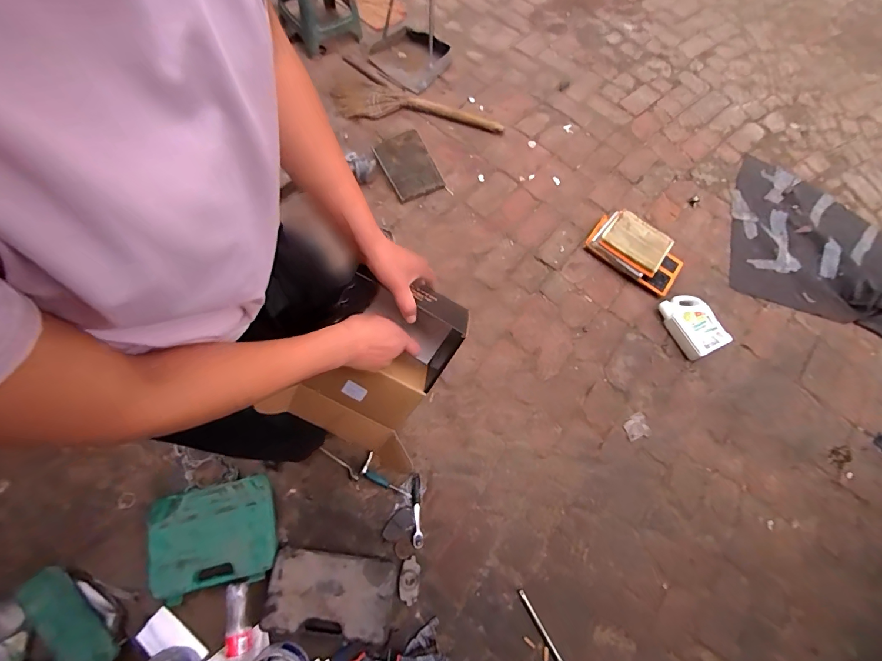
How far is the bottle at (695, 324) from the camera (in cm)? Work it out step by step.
Edge pixels: (673, 296), (712, 352)
Physical span parallel to the image plane ~ 25.3 cm
Apparent span = sqrt((712 - 673)**2 + (352 - 296)**2) = 68 px
Focal length ~ 400 px
Distance = focal length * physical span / apparent span = 400 * 25.3 / 68 = 148.8 cm
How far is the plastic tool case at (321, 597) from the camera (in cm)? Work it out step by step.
Edge pixels: (267, 586), (393, 603)
Physical span parallel to the image plane ~ 34.1 cm
Apparent span = sqrt((393 - 267)**2 + (603 - 586)**2) = 127 px
Distance = focal length * physical span / apparent span = 400 * 34.1 / 127 = 107.4 cm
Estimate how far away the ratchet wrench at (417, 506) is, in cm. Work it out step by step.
Edge pixels: (416, 473), (417, 549)
Physical span parallel to the image plane ~ 22.6 cm
Apparent span = sqrt((417 - 416)**2 + (549 - 473)**2) = 76 px
Distance = focal length * physical span / apparent span = 400 * 22.6 / 76 = 118.9 cm
